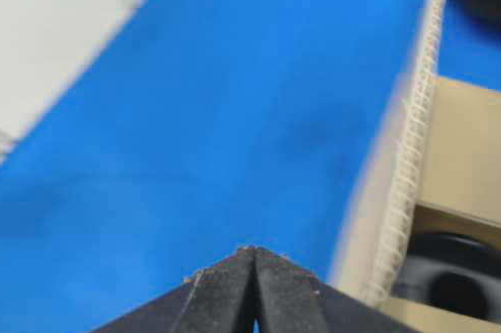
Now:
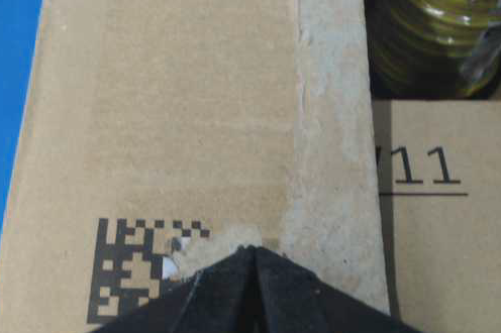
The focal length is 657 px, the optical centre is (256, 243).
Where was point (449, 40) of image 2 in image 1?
out of view
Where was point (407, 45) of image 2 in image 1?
out of view
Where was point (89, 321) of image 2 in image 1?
out of view
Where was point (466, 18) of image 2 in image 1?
out of view
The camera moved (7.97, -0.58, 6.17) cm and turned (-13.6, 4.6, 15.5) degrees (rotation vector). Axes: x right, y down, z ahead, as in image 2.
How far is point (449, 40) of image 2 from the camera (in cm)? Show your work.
Match in image 1: out of view, so can't triangulate
Depth ≈ 31.2 cm
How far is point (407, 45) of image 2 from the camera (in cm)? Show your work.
Match in image 1: out of view, so can't triangulate
Depth ≈ 32.4 cm
